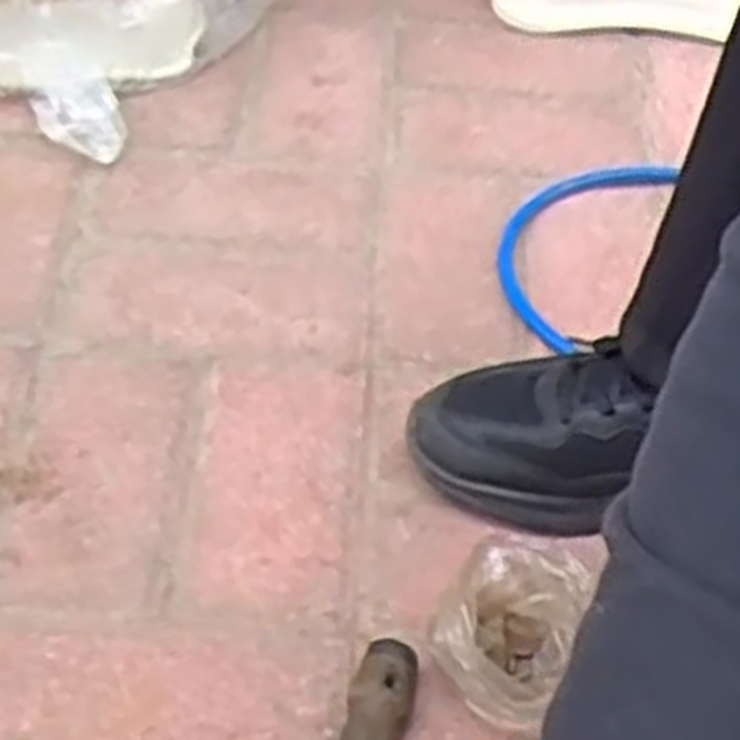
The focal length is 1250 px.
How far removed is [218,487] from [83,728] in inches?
6.42

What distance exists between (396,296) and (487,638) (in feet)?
0.846

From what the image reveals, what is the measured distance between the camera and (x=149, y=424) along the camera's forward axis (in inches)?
28.96

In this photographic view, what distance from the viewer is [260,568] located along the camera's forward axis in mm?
657

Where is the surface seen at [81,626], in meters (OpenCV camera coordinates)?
(-0.147, 0.131, 0.626)

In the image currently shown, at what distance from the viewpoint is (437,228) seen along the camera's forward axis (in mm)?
857

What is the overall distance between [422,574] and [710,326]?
14.65 inches

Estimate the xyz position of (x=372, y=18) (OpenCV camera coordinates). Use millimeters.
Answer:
(3, -275, 1041)

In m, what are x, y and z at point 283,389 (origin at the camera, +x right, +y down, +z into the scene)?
(-0.051, 0.013, 0.748)

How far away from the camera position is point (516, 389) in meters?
0.678

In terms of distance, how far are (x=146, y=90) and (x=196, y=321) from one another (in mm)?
241

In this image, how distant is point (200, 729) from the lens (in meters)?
0.589

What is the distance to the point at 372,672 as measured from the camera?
1.908ft

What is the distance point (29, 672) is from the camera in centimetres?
60.9

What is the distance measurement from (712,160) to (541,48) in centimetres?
44.3

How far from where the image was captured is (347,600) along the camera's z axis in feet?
2.139

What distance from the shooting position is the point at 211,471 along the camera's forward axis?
0.710 meters
